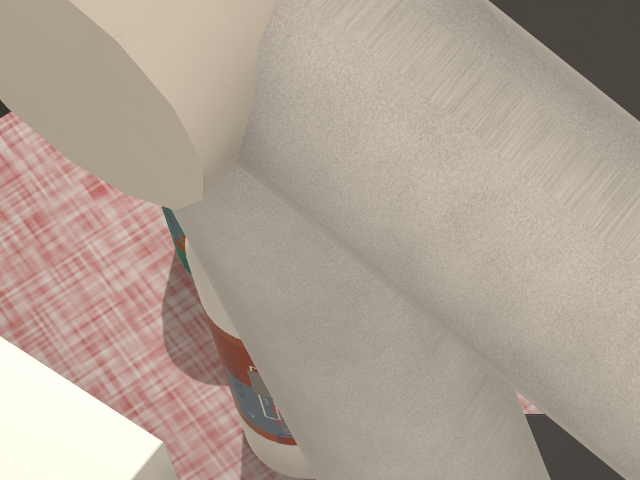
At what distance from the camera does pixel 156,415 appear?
about 1.32 m

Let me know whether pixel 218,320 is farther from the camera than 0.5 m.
yes

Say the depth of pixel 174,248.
about 1.37 m

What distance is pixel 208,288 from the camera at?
about 1.13 m

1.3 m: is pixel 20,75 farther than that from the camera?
no

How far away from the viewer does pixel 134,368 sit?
about 1.33 m

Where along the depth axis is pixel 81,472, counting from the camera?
about 1.25 m

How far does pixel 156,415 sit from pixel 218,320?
about 0.17 m

